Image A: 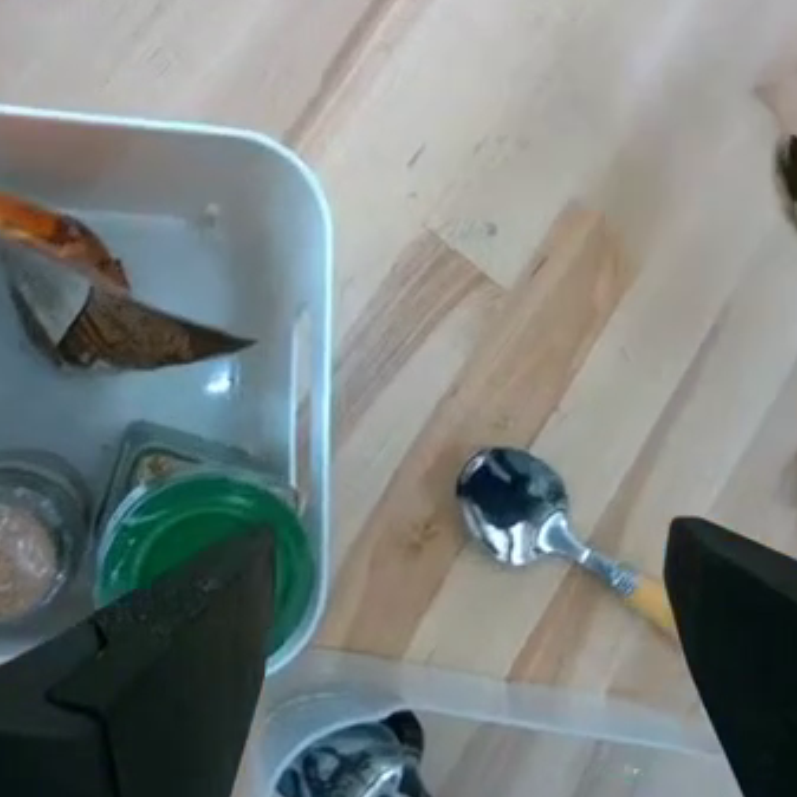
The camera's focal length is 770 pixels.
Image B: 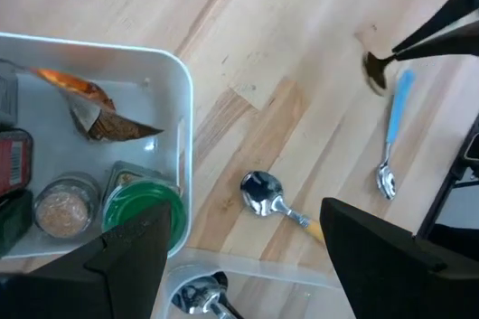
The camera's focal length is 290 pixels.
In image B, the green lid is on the left.
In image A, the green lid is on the left.
